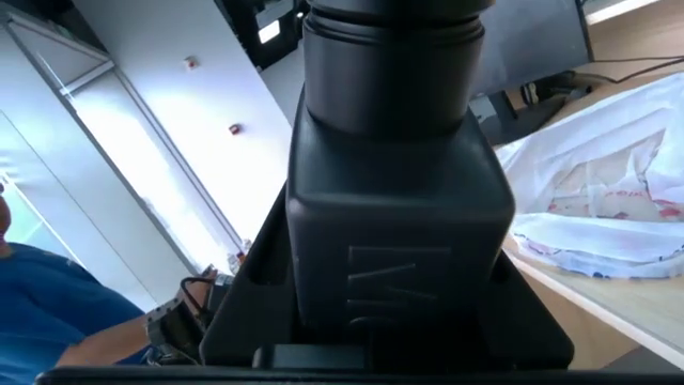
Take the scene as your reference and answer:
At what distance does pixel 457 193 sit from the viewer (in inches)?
2.26

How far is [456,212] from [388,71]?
2.5 centimetres

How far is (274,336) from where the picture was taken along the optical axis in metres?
0.068

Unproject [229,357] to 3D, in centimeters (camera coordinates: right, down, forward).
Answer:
(-2.1, 3.1, 6.5)

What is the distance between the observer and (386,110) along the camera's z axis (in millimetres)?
60

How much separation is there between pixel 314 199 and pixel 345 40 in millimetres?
26

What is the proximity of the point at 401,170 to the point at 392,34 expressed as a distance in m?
0.022

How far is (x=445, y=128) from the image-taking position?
0.064 metres

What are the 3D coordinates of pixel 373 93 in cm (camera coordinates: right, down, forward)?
(0.5, -1.7, 5.9)

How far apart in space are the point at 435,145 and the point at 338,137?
0.058 feet

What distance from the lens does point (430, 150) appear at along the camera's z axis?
0.062 metres

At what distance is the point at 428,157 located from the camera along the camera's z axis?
61 millimetres

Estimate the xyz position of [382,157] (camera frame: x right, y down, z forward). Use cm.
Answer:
(0.7, -0.6, 6.1)

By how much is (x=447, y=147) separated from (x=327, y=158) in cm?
2.2

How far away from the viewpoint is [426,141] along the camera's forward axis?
0.208 feet

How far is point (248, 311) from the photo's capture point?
7.1 centimetres

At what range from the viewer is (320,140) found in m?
0.063
